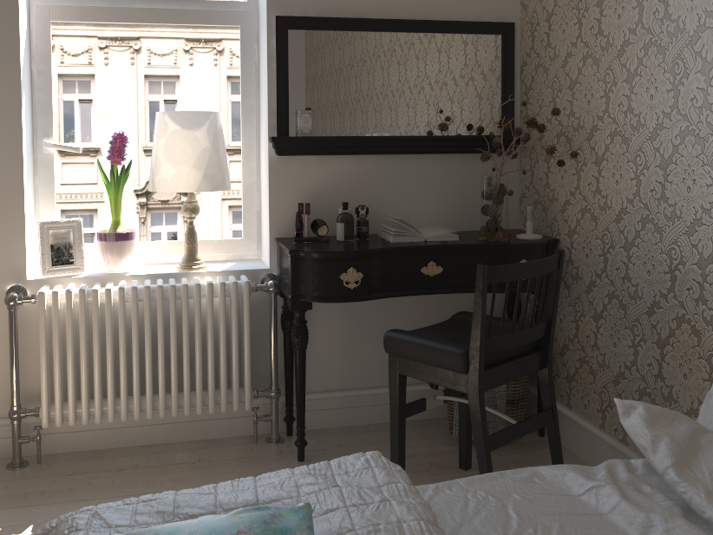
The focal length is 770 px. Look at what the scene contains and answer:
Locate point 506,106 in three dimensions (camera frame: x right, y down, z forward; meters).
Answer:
(0.66, -0.71, 3.33)

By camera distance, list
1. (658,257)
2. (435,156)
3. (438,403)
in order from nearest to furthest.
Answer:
(658,257) → (438,403) → (435,156)

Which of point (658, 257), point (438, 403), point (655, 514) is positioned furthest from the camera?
point (438, 403)

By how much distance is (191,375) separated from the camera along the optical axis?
3183 mm

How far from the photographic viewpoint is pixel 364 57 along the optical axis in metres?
3.14

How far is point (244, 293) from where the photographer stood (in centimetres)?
302

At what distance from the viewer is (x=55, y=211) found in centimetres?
316

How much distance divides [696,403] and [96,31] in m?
2.62

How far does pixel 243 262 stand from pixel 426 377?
45.5 inches

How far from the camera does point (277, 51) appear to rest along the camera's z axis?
9.95 feet

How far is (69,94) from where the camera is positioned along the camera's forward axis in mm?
3111

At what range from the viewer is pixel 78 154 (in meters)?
3.16

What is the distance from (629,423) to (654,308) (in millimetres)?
878

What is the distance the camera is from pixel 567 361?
313 centimetres

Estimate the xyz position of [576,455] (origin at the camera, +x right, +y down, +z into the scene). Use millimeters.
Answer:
(848, 719, 3093)

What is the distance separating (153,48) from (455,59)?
130 centimetres

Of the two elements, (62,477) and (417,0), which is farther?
(417,0)

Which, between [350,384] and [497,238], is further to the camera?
[350,384]

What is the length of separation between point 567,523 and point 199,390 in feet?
5.84

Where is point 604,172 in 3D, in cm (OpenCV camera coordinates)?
(89, -34, 278)

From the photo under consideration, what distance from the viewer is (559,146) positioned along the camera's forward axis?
3.06 meters

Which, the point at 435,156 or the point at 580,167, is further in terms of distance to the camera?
the point at 435,156

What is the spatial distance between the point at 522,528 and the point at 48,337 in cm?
202
